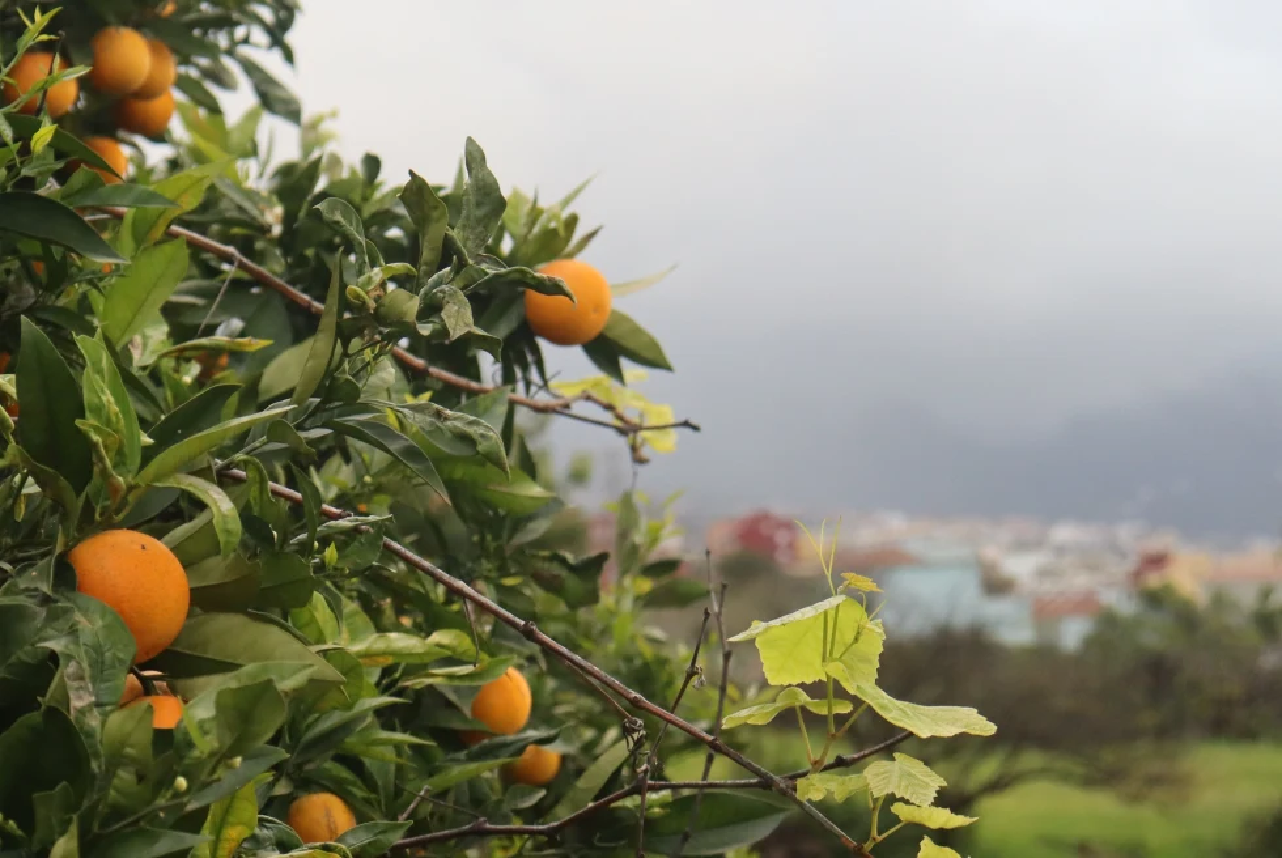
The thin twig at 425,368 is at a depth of 133 cm.
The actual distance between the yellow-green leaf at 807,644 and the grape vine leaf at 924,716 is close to 8 cm.
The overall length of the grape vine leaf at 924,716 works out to 8 cm.
